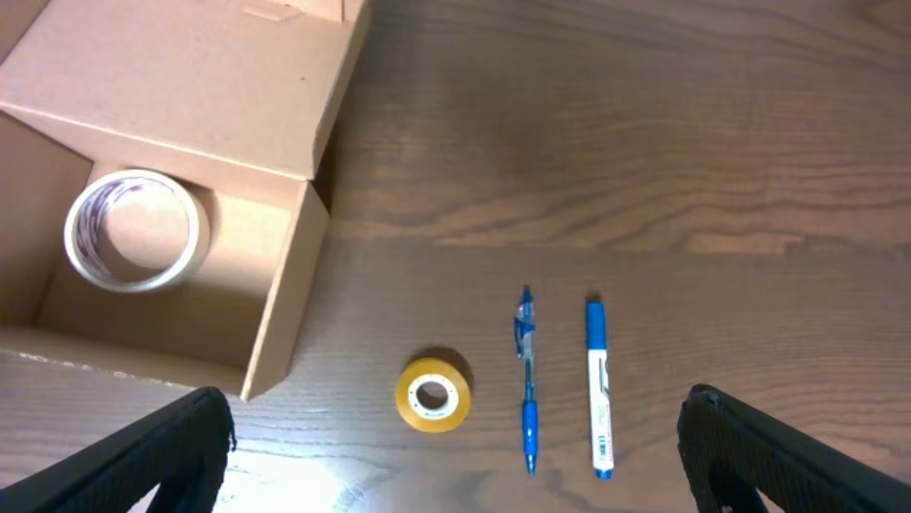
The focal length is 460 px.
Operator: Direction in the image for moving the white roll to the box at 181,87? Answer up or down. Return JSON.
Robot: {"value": "up"}
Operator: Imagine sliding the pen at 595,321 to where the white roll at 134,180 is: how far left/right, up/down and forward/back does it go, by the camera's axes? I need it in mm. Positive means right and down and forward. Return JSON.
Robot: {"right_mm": -353, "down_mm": -110, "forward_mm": -38}
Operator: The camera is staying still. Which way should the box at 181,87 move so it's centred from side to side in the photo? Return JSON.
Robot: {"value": "right"}
